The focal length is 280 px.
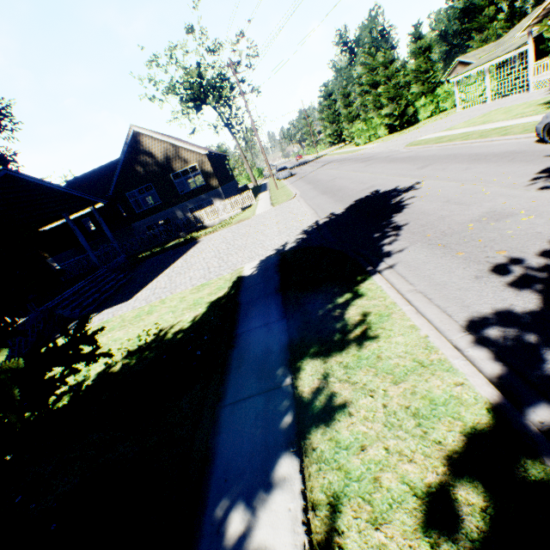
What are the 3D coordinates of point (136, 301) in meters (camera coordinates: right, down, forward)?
(-5.62, 1.06, 11.13)

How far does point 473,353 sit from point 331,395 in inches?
71.5

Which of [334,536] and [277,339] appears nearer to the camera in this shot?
[334,536]

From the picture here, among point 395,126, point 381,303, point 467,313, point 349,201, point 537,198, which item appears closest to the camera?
point 467,313

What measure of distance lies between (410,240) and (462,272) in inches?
82.4

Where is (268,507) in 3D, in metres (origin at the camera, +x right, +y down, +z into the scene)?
(-0.06, 2.20, 2.60)

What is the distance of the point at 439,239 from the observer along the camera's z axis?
6250 millimetres

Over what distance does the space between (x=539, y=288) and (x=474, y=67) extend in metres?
35.3

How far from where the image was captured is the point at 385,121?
37.2 metres

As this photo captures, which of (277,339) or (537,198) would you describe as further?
(537,198)

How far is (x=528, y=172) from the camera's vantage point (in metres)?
7.80

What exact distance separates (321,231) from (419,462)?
8279 millimetres

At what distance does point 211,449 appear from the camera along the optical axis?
3.41 metres

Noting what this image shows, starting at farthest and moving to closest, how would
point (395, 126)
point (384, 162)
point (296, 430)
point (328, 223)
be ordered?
point (395, 126)
point (384, 162)
point (328, 223)
point (296, 430)

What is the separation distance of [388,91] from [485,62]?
39.7ft

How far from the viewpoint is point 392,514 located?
7.27 ft

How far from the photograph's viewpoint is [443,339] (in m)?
3.58

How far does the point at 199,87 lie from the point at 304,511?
48.3 m

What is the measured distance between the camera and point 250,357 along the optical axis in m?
4.79

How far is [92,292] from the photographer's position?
13.2 metres

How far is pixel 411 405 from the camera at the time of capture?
9.70 ft

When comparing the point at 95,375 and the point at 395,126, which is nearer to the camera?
the point at 95,375

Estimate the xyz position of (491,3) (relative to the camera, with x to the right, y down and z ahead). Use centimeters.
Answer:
(5040, -6298, 6388)
